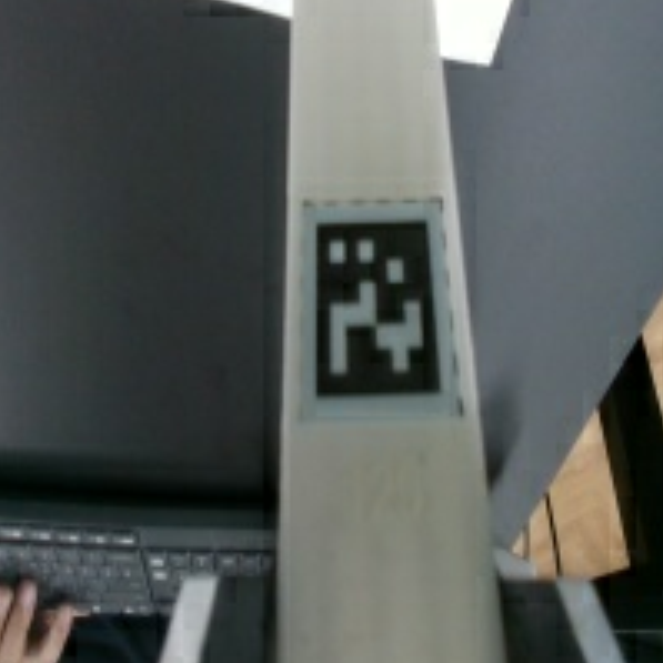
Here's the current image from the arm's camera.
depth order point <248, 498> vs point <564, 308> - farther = point <248, 498>
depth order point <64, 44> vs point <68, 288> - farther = point <68, 288>
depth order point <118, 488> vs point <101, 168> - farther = point <118, 488>
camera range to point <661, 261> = 33 centimeters
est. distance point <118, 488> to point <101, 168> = 20 centimeters
